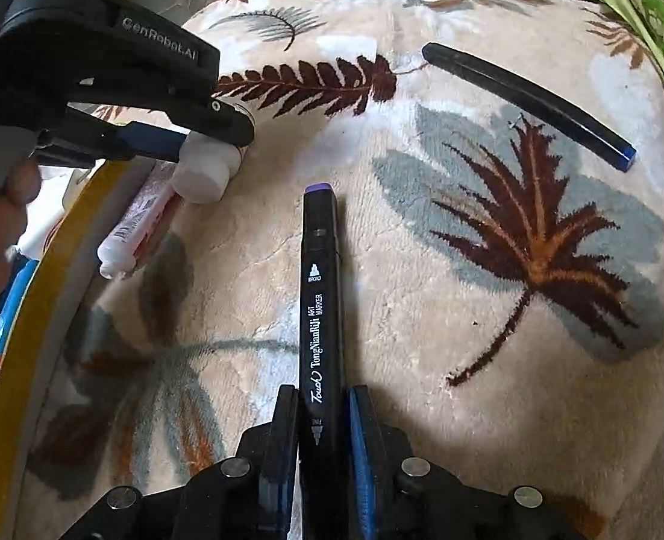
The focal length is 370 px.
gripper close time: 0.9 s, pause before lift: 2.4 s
What is the Euclidean distance between the spot at pixel column 175, row 332 and the art marker at column 322, row 361?
Around 0.074 m.

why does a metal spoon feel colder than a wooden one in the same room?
metal conducts heat away from your hand faster than wood does.

Give me the range from the camera to the art marker at column 322, row 361.
Around 0.120 m.

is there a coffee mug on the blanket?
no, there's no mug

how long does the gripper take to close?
the gripper takes 0.9 s to close.

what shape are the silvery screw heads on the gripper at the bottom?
round

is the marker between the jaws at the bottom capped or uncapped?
it's capped.

